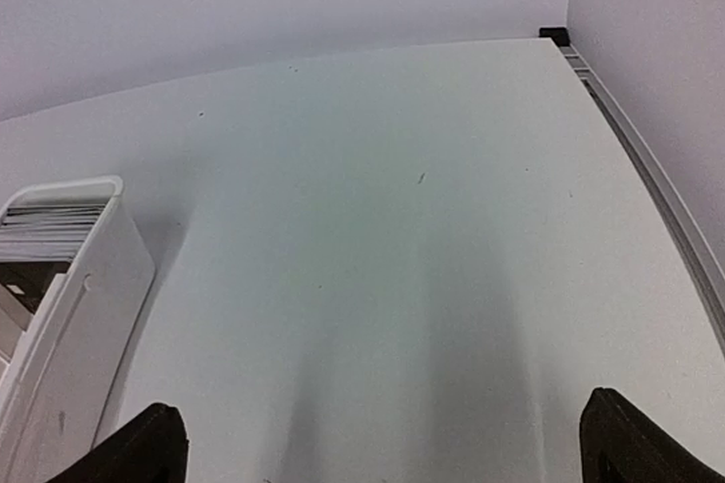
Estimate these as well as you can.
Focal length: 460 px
**Question:** Of two statements, 'the credit cards at (52, 231) is left of the centre' and 'the credit cards at (52, 231) is right of the centre', which is false, the second or the first?
**Answer:** the second

**Question:** Would lifting the credit cards at (52, 231) straight up in the picture leave it on the left side of the image?
**Answer:** yes

